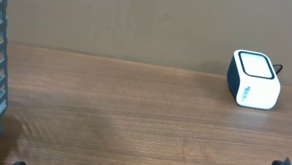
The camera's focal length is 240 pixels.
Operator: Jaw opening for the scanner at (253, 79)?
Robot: about 4.5 inches
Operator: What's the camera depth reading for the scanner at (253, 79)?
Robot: about 19.3 inches
